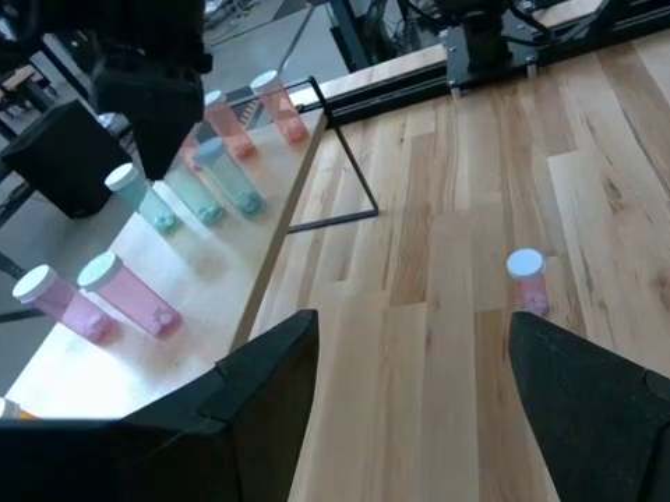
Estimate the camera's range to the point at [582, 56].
58.7 centimetres.
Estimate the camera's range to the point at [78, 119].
325.0 centimetres.
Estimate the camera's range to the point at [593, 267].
37.0 centimetres.
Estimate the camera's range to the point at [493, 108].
59.4 centimetres.
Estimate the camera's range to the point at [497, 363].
35.3 centimetres.
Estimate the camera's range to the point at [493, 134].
55.6 centimetres.
